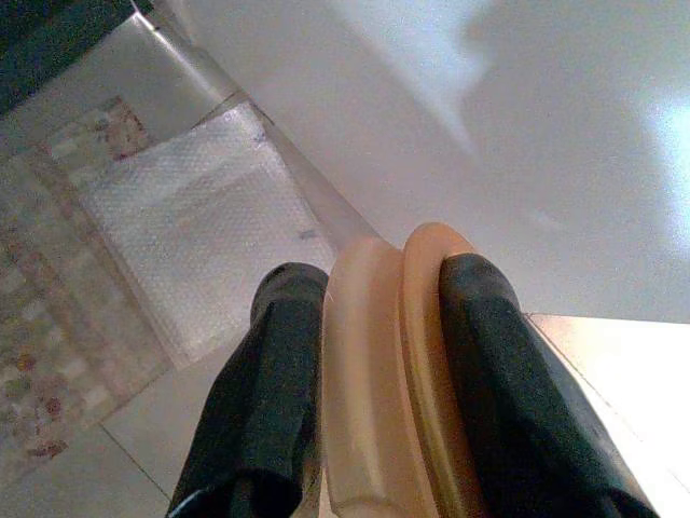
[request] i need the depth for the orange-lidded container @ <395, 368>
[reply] 6.9 centimetres
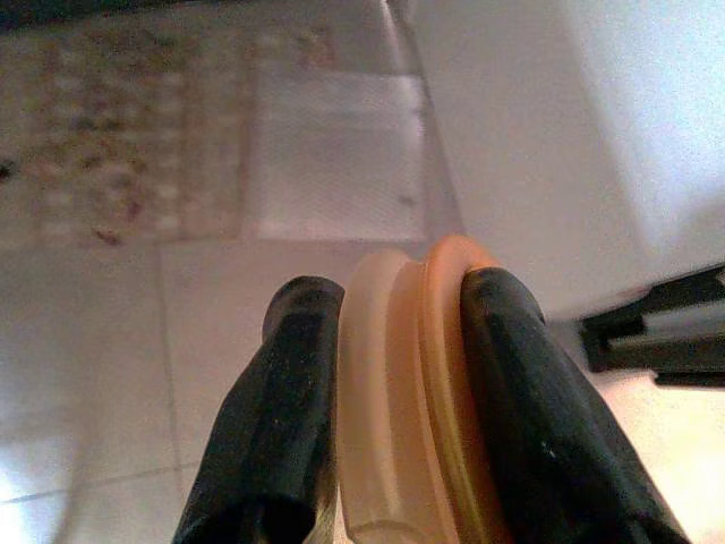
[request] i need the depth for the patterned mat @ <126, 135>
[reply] 77.7 centimetres
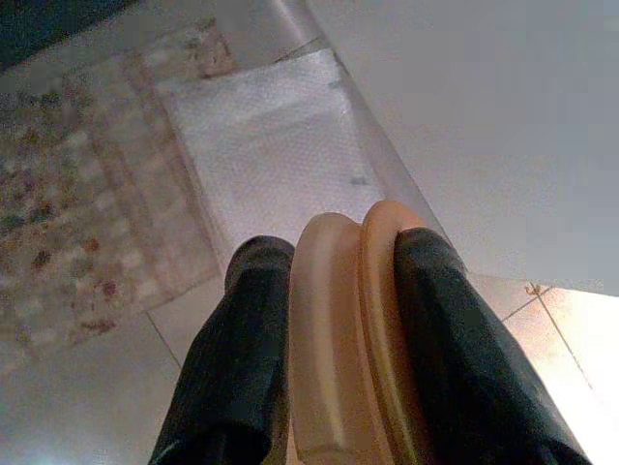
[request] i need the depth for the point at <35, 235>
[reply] 61.3 centimetres
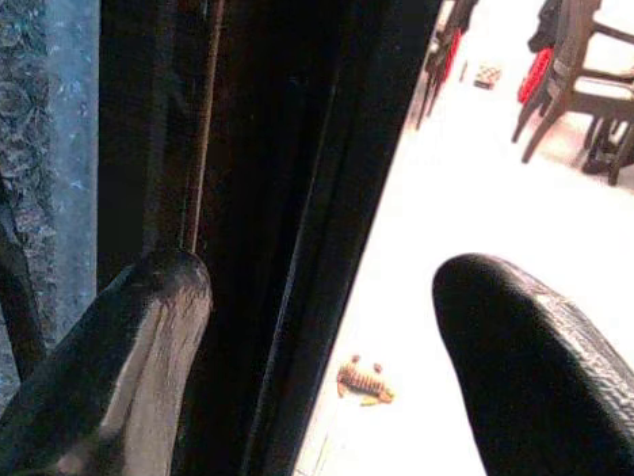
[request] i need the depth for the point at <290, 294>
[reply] 18.1 centimetres
